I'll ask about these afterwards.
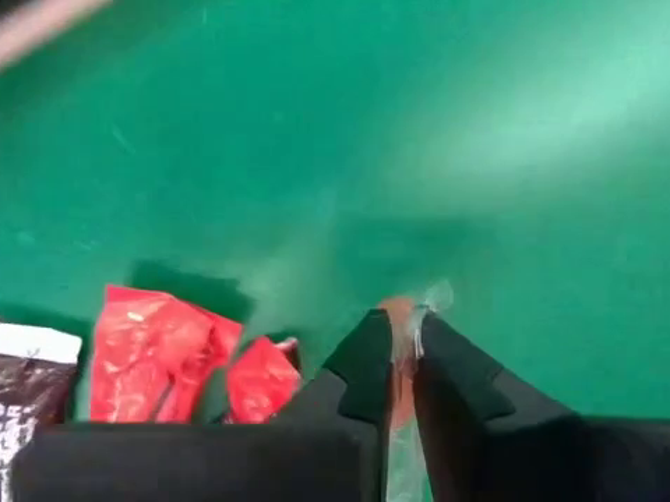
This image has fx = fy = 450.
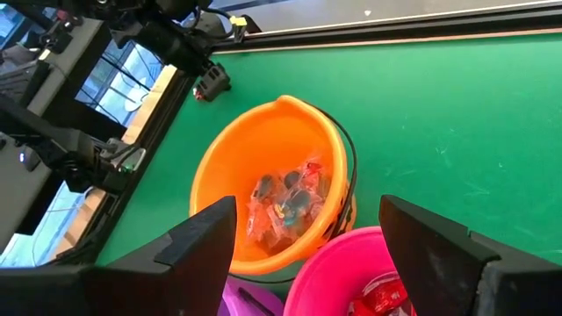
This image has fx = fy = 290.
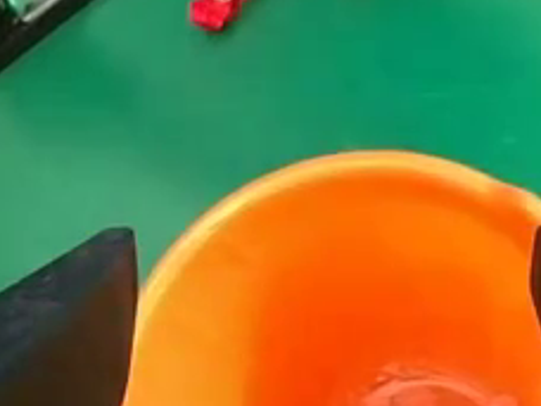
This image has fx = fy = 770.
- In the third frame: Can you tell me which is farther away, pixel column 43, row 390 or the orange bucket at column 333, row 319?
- The orange bucket at column 333, row 319.
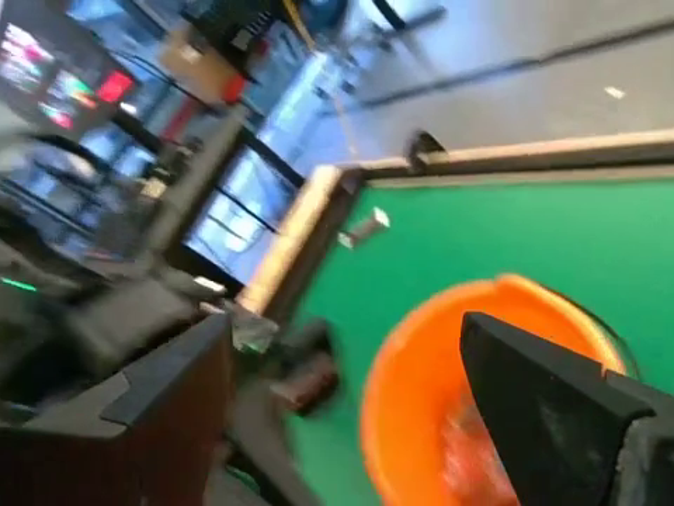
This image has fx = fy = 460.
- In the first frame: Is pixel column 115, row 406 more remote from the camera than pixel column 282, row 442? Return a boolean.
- True
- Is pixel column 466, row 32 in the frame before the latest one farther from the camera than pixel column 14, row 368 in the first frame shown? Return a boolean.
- True
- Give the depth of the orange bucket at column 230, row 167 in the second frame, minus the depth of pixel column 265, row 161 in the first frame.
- 20.0 cm.
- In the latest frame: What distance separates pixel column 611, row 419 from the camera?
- 6.3 cm.
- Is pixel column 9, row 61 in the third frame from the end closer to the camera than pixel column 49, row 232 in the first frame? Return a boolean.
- False
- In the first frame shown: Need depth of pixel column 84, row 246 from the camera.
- 13.5 cm.
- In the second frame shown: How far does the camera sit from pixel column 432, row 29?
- 39.1 cm.
